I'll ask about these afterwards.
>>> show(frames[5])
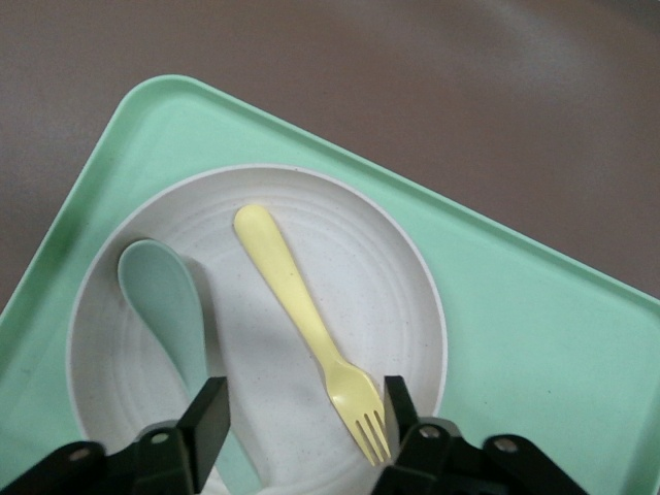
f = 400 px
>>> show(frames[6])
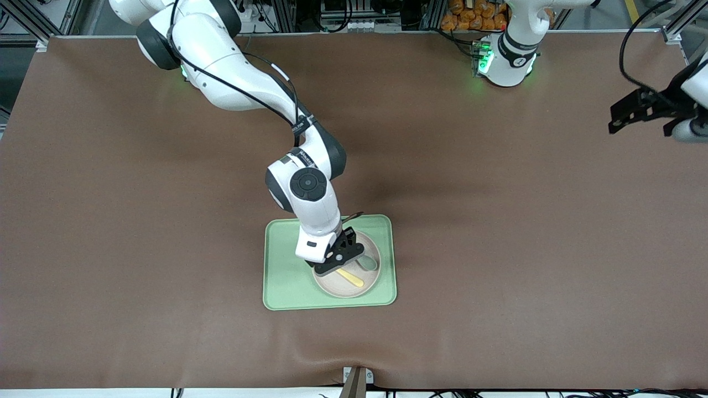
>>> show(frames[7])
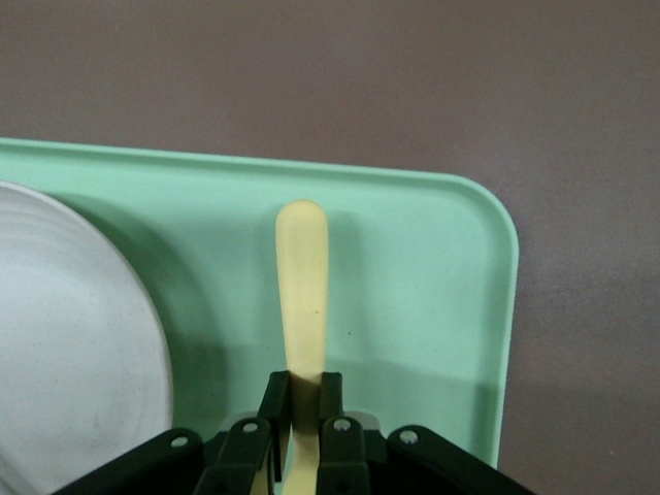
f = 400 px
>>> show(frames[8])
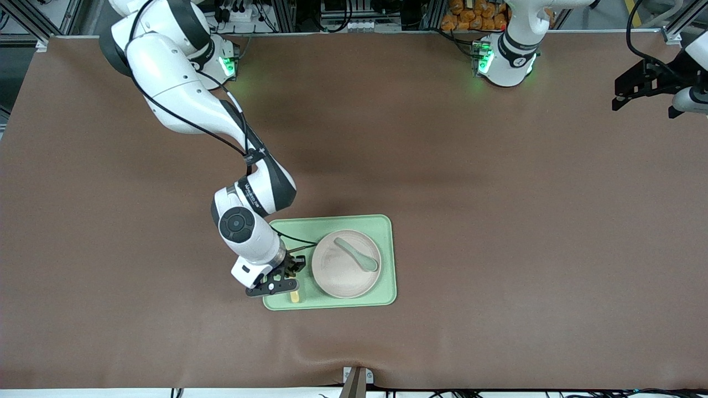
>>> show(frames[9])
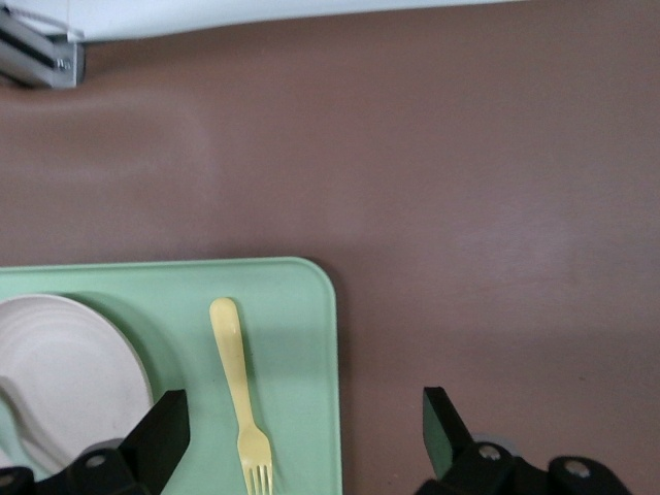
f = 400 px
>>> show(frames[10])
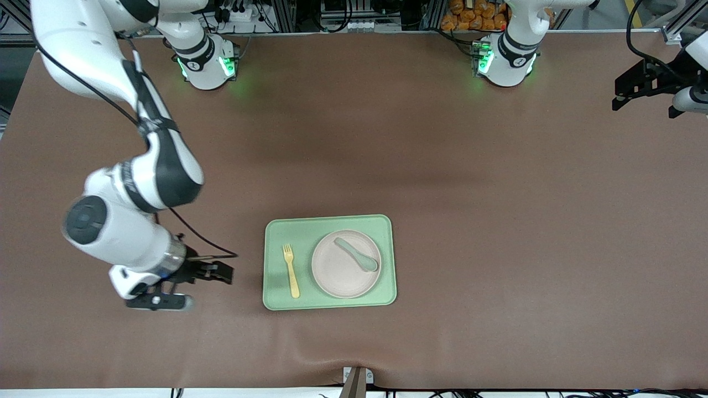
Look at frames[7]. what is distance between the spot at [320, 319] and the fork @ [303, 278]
Approx. 1.7 centimeters.
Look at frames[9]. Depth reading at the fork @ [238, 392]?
Approx. 31.7 centimeters.
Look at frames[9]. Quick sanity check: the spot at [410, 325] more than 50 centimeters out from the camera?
No.
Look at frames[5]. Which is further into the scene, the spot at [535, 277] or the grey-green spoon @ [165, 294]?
The spot at [535, 277].
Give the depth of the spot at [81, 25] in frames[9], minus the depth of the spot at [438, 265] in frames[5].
9.0 centimeters.
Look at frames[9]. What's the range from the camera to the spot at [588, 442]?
Approx. 28.7 centimeters.
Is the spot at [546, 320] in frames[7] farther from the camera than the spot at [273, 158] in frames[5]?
No.
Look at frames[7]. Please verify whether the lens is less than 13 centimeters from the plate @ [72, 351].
No.
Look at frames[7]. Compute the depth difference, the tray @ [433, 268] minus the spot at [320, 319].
Approx. 3.5 centimeters.
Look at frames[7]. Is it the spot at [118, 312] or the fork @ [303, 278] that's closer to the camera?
The fork @ [303, 278].
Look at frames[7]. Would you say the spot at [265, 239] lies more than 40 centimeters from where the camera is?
No.
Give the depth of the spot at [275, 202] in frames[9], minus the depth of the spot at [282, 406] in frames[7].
18.7 centimeters.
